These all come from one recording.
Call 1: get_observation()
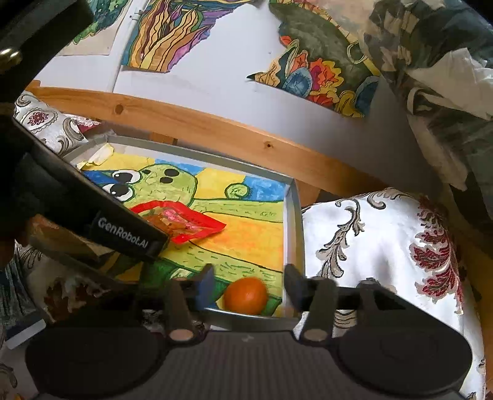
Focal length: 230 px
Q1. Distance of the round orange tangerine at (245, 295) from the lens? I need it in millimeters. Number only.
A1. 165

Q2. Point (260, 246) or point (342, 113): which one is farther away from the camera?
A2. point (342, 113)

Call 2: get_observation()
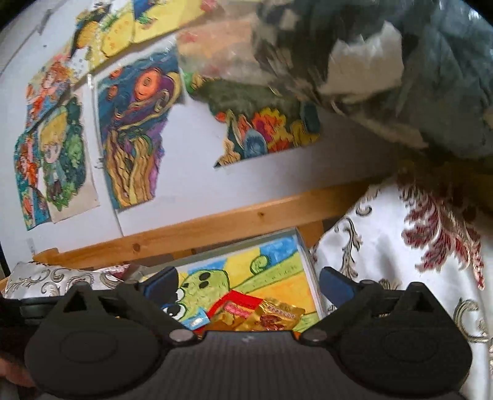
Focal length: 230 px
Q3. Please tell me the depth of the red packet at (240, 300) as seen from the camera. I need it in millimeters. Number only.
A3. 322

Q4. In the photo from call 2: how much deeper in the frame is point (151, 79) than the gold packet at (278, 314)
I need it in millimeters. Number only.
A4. 168

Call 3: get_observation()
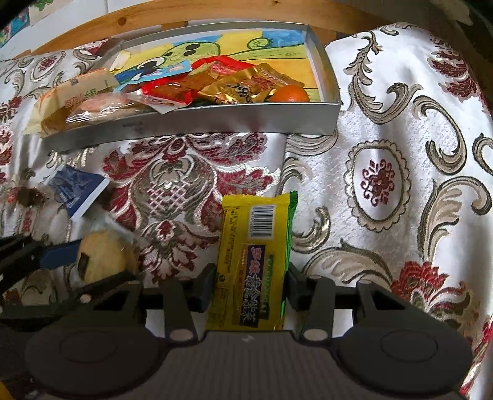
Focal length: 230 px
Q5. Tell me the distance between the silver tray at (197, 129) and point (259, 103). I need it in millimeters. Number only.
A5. 61

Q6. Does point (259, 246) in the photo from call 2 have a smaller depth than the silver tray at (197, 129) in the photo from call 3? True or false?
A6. False

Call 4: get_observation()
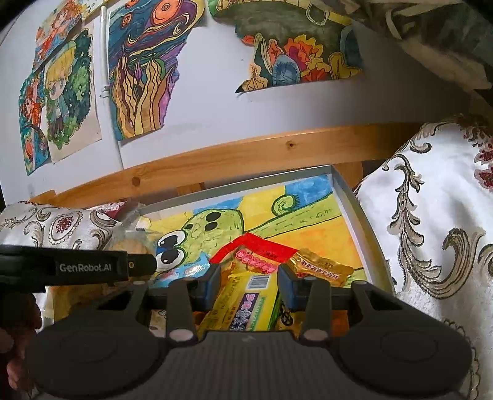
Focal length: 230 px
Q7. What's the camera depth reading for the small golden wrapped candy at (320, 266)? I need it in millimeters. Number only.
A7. 200

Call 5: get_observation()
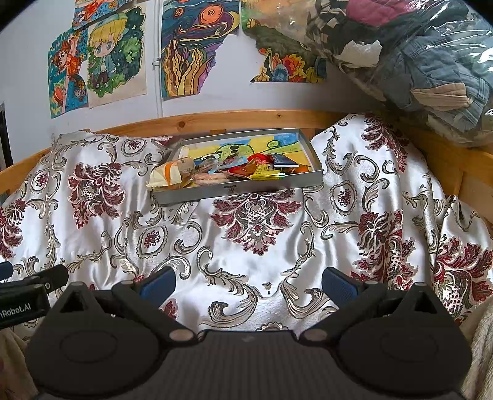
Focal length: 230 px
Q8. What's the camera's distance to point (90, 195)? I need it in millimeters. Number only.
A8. 380

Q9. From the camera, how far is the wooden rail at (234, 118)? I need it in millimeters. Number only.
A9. 611

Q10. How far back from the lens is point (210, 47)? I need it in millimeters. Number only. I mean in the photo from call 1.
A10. 352

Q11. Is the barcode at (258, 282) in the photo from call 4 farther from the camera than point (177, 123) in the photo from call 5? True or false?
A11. False

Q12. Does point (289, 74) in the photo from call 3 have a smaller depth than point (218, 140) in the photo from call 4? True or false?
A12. True

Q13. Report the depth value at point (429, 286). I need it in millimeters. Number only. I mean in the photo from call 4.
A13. 131

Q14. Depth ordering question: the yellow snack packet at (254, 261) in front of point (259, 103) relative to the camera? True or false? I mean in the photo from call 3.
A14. True

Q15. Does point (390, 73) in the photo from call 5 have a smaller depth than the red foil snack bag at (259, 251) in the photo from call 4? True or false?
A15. False

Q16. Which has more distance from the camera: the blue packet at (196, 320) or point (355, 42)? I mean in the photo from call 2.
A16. blue packet at (196, 320)

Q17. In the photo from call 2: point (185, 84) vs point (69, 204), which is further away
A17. point (69, 204)

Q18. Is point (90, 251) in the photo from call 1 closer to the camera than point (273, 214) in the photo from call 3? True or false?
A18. False

